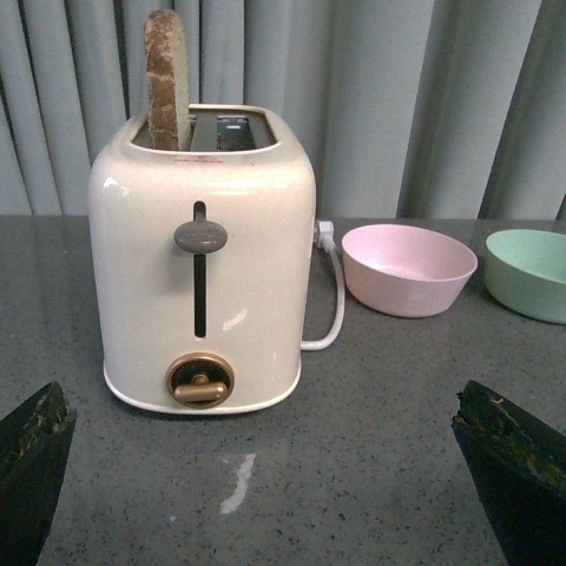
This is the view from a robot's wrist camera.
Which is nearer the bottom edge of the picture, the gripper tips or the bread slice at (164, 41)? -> the gripper tips
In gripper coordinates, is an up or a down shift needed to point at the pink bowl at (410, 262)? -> down
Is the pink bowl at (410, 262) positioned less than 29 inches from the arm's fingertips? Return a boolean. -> true
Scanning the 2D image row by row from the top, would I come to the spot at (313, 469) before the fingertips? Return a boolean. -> false
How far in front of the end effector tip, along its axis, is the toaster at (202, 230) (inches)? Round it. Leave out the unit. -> 5
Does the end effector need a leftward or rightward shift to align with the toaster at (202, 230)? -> left
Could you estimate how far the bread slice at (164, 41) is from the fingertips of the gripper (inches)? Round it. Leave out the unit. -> 9
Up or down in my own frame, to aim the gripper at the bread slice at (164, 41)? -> up
